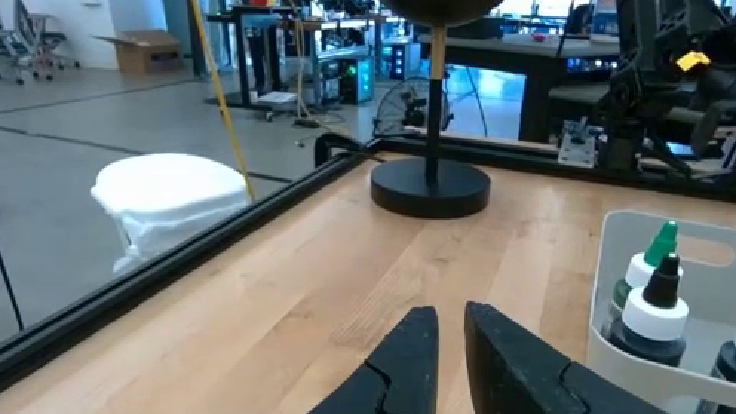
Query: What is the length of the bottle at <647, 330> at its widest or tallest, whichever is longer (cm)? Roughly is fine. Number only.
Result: 5
